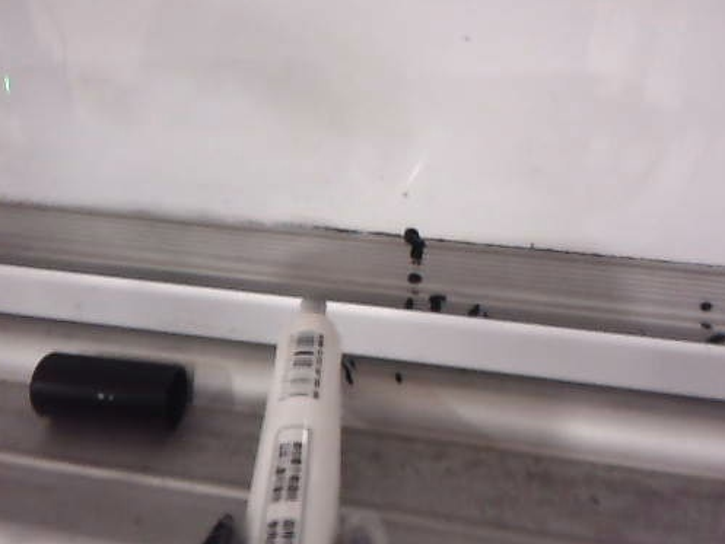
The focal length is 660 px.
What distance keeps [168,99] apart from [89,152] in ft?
0.085

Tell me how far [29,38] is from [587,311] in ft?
0.448

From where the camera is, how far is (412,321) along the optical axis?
6.10 inches

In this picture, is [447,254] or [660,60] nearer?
[660,60]

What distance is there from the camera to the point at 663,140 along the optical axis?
0.135 m

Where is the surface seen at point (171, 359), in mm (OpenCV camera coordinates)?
(-47, 22, 162)

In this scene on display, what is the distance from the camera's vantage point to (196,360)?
162 mm

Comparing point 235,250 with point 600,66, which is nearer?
point 600,66

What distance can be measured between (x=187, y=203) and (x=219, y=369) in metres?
0.041

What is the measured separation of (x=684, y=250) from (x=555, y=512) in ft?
0.207

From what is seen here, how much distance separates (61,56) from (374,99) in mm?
70

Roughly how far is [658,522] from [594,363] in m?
0.036

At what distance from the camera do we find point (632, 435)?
142 millimetres

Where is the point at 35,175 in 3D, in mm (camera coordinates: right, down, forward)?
(-81, -24, 163)

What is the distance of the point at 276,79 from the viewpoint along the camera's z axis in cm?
14.1

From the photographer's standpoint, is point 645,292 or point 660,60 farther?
point 645,292

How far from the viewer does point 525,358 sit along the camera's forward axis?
0.498 ft

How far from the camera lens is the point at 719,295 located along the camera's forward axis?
14.6 centimetres

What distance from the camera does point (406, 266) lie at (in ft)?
0.508

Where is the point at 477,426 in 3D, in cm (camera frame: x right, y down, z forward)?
(2.5, 3.4, 14.6)

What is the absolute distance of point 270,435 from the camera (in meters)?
0.113
